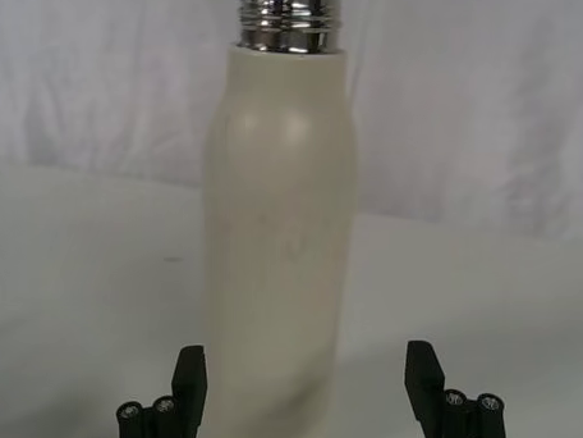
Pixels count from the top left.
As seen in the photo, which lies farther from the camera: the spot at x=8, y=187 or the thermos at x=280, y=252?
The spot at x=8, y=187.
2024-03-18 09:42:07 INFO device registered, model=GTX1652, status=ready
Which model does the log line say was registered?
GTX1652
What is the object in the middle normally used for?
Holding drinks
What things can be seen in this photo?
A bottle with a threaded metal neck, a pale surface, a light cloth-like backdrop and two black gripper fingers.
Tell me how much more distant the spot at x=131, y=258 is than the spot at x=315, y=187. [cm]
Roughly 25.7 cm.
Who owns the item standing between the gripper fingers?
The photo can't show who owns it, so I can't tell.
